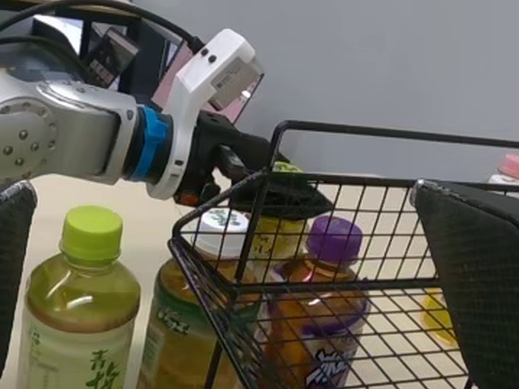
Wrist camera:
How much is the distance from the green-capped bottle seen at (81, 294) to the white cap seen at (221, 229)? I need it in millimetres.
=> 87 mm
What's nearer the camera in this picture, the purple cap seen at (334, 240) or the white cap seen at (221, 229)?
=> the white cap
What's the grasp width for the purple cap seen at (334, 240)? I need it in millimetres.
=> 28 mm
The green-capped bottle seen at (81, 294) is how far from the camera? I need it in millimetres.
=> 281 mm
